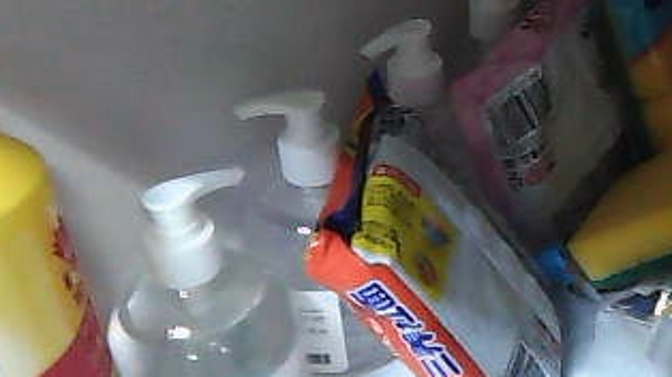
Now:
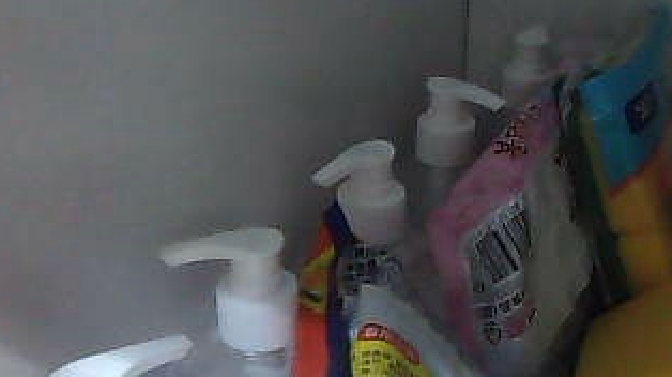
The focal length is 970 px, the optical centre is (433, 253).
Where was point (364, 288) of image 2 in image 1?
[385, 137]
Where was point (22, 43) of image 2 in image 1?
out of view
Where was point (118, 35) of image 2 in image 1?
out of view
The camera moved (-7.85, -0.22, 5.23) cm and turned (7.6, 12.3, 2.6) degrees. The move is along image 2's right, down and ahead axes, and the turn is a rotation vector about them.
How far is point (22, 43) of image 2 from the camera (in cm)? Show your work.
In image 1: out of view, so can't triangulate
Depth by eye: about 28.0 cm
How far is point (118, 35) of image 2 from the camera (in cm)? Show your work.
In image 1: out of view, so can't triangulate
Depth by eye: about 31.5 cm
